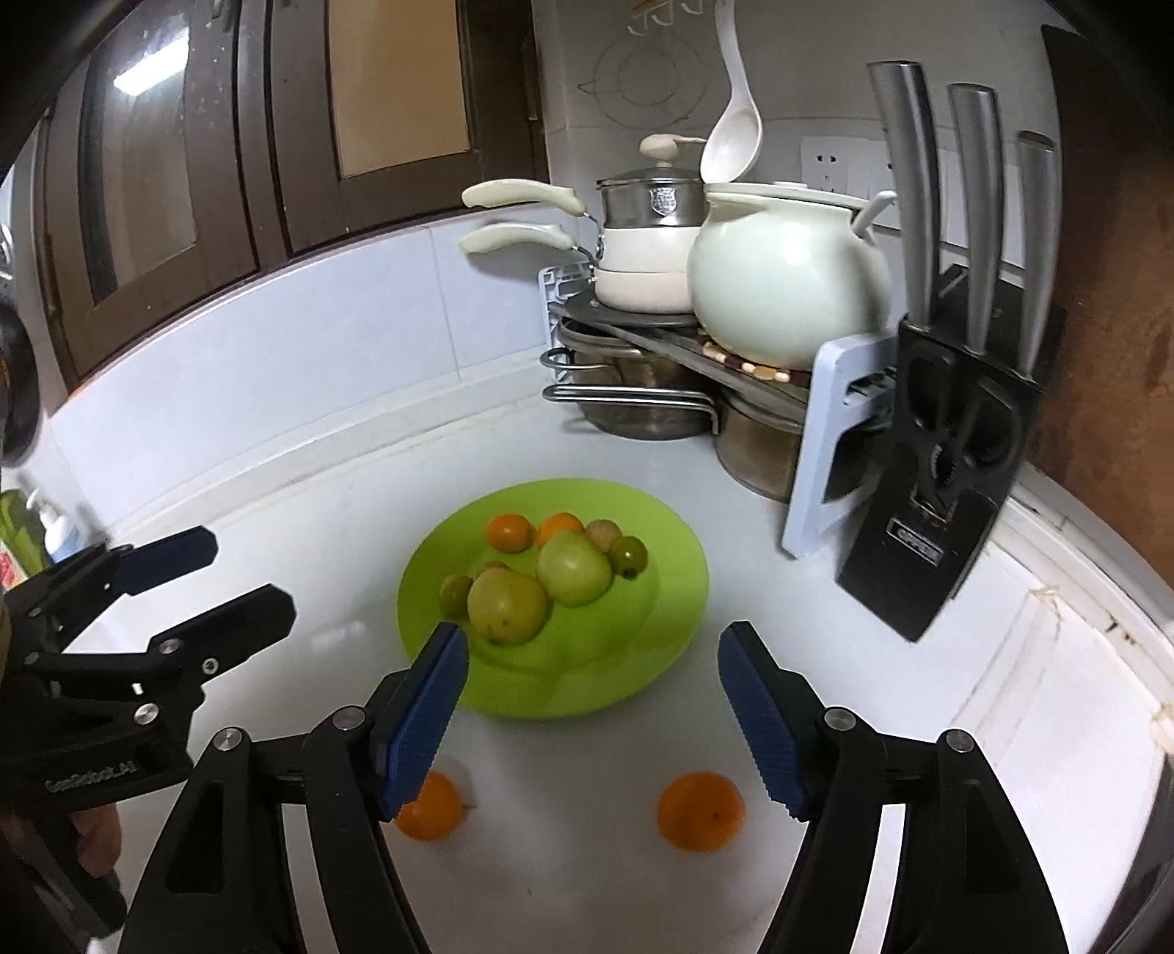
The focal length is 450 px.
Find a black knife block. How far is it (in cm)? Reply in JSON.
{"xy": [915, 548], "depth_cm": 22.9}
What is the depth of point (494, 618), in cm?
25.5
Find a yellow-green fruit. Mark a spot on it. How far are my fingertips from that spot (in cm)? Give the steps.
Where the fingertips would meet: pixel (597, 629), depth ≈ 12.9 cm
Yellow-green fruit: pixel (507, 601), depth ≈ 25.8 cm
Forward = object depth - fingertip depth = 25.8 - 12.9 = 12.9 cm
Right of the fingertips ≈ -5.2 cm
Down from the fingertips ≈ 2.0 cm
Straight-line distance = √(forward² + right² + down²) = √(12.9² + (-5.2)² + 2.0²) = 14.1 cm
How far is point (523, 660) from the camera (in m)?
0.270
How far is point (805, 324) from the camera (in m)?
0.243
